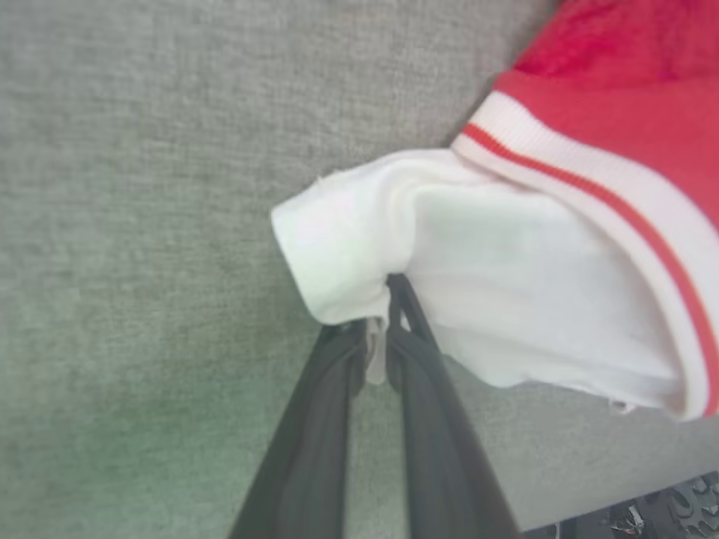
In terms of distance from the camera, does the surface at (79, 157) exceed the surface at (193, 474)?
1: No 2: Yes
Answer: 1: No
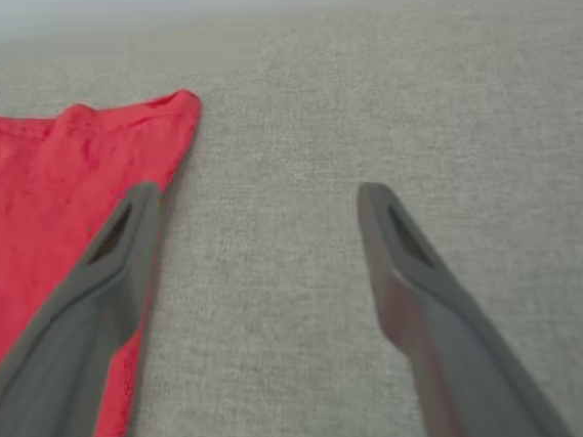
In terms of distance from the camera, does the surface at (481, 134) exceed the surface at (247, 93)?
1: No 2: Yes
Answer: 1: No
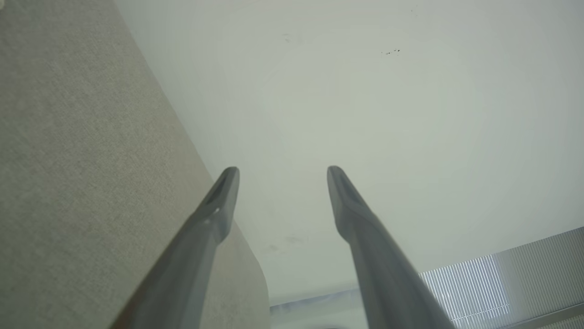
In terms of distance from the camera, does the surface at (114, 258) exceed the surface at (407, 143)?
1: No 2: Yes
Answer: 1: No
